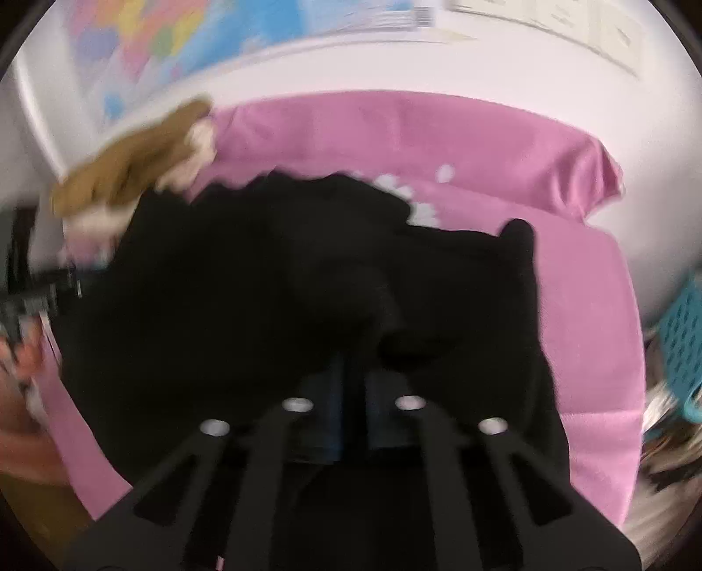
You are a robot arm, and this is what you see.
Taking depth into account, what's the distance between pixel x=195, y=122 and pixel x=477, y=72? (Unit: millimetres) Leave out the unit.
422

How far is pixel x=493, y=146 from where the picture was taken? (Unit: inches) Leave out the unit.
10.3

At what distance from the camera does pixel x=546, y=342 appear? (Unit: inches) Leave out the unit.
5.8

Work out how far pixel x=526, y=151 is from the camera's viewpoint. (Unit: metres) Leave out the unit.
0.245

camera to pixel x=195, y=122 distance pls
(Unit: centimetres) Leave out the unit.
33.2

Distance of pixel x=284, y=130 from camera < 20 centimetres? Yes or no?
no

